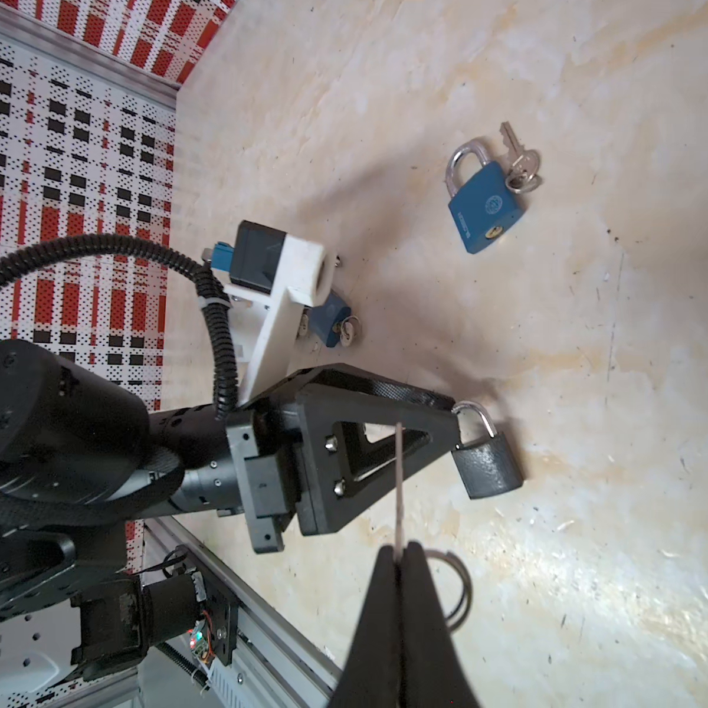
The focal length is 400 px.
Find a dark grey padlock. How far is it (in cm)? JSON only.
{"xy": [487, 465], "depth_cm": 21.0}
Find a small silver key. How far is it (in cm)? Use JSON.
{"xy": [523, 180], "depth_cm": 22.2}
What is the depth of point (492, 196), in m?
0.223
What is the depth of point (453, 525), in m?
0.247
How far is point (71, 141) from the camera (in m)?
0.688
